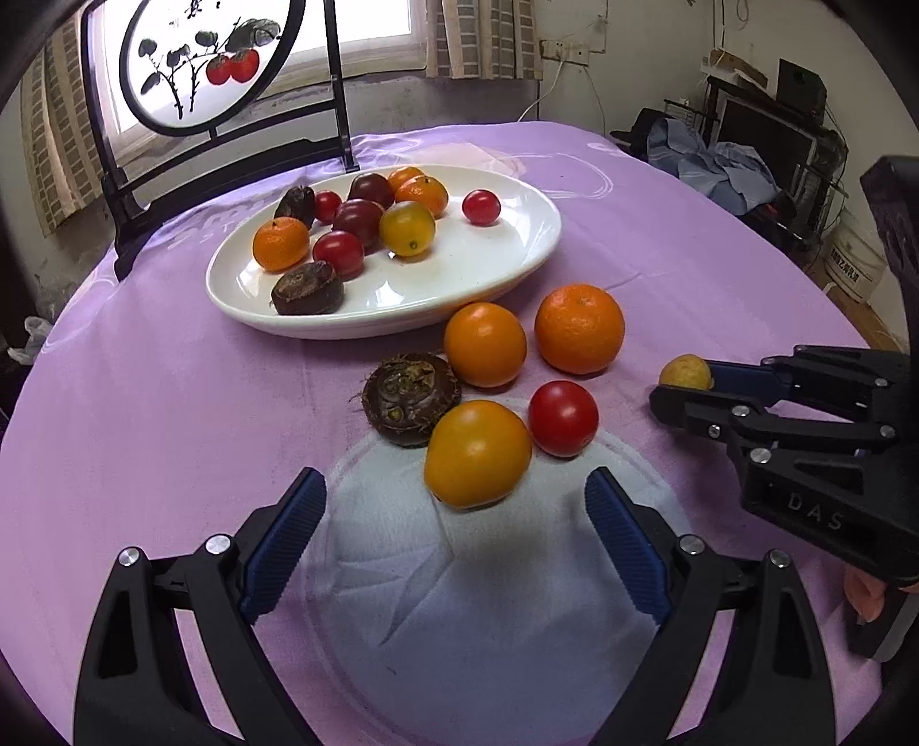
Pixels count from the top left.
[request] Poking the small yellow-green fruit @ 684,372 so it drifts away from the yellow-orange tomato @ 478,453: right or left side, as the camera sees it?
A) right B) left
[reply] B) left
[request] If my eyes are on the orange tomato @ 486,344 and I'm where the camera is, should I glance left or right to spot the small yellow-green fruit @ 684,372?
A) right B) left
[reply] A) right
